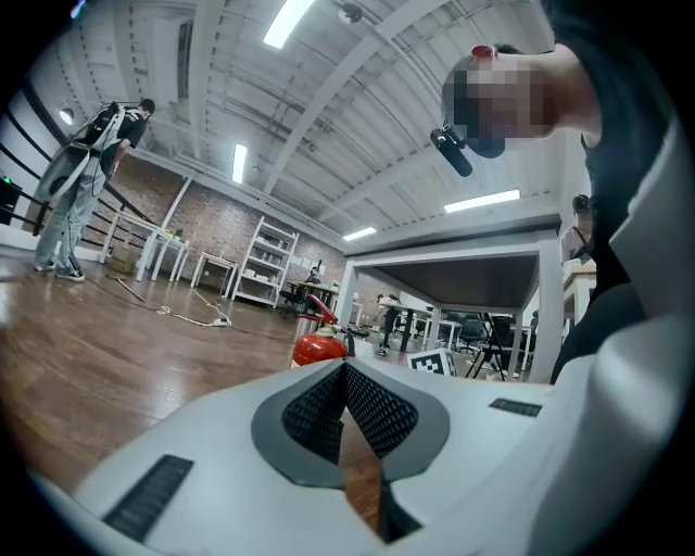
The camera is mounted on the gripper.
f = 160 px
- closer one (the spot at (226, 189), the spot at (324, 167)): The spot at (324, 167).
- the spot at (324, 167)–the spot at (408, 189) distance: 1.8 m.
- the spot at (465, 365) observed depth: 2.2 m.
- the spot at (232, 143) range from camera: 2.6 m.
